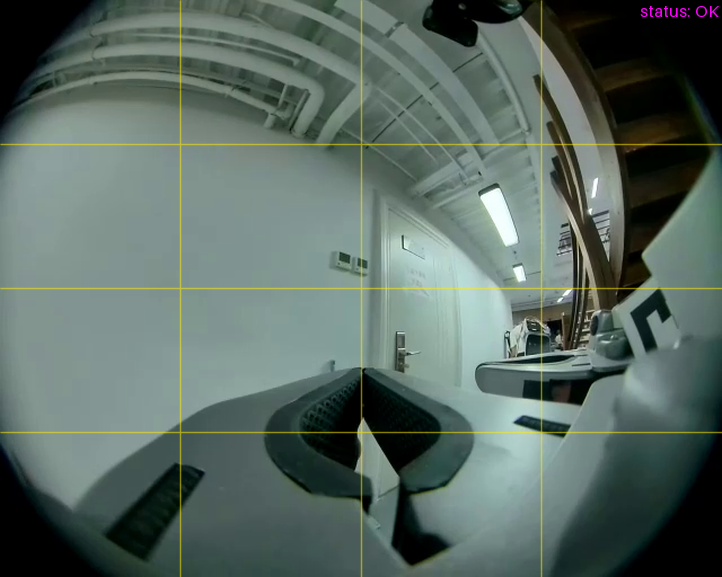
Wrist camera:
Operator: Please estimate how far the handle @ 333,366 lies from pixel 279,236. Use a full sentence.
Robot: The actual distance between the handle @ 333,366 and pixel 279,236 is close to 0.643 m.
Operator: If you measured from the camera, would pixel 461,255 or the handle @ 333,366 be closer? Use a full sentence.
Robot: In this photo, of pixel 461,255 and the handle @ 333,366, the one closer to the camera is the handle @ 333,366.
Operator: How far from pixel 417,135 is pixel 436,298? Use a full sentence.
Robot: The 3D distance between pixel 436,298 and pixel 417,135 comes to 1.426 m.
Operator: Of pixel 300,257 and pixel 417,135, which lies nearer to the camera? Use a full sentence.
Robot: Of the two, pixel 300,257 and pixel 417,135, the one nearest the camera is pixel 300,257.
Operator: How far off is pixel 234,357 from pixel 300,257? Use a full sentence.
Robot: The distance separating pixel 300,257 and pixel 234,357 is roughly 0.495 m.
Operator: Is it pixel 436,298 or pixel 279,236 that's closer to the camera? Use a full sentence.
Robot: In this photo, of pixel 436,298 and pixel 279,236, the one closer to the camera is pixel 279,236.
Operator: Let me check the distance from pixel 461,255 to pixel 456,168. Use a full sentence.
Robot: Pixel 461,255 and pixel 456,168 are 1.279 m apart.
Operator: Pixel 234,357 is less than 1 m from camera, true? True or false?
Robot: true
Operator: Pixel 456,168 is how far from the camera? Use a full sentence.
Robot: In camera coordinates, pixel 456,168 has a depth of 1.127 m.
